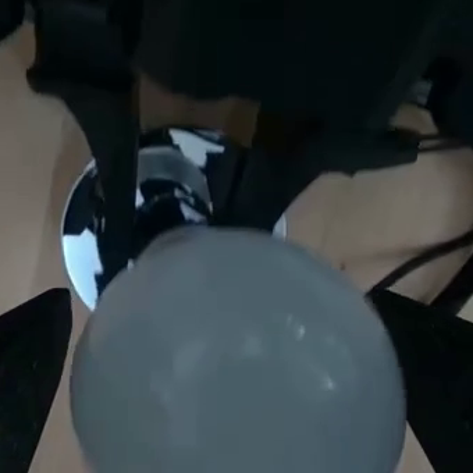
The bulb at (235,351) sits 7.3 cm from the camera.
